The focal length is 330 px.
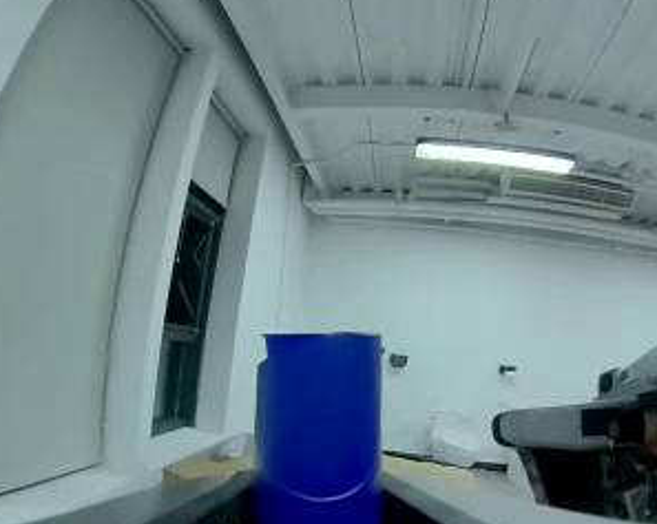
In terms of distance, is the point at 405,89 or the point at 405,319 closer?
the point at 405,89

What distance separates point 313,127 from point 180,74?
138.5cm

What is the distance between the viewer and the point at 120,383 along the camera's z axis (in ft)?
4.108

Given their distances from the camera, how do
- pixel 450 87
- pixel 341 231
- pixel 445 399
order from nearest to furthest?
pixel 450 87 < pixel 445 399 < pixel 341 231

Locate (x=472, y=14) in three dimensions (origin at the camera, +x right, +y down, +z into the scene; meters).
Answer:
(0.802, -1.395, 1.612)

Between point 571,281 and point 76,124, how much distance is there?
4312 millimetres

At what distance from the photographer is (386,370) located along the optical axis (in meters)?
3.332

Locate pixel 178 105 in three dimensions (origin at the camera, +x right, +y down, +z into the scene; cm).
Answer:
(-76.5, -83.6, 159.0)

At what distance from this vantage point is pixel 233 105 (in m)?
2.178

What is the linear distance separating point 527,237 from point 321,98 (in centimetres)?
261.6

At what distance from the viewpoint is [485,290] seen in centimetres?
339.7

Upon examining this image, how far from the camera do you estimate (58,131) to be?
1.011 metres

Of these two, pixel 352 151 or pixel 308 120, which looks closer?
pixel 308 120

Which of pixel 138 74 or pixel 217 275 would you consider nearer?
pixel 138 74

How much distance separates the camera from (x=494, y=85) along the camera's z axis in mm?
2086

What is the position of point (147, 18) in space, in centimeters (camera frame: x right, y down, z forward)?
(-87.3, -124.8, 137.5)

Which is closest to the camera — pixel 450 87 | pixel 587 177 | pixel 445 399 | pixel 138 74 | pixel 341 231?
pixel 138 74

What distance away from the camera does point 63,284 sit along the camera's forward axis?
1.067 meters

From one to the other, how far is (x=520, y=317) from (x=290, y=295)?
2.424 m

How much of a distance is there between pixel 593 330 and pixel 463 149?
2.561 m

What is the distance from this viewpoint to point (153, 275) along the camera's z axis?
1.362 meters

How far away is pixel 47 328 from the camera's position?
0.987 meters

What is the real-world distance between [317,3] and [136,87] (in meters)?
1.093
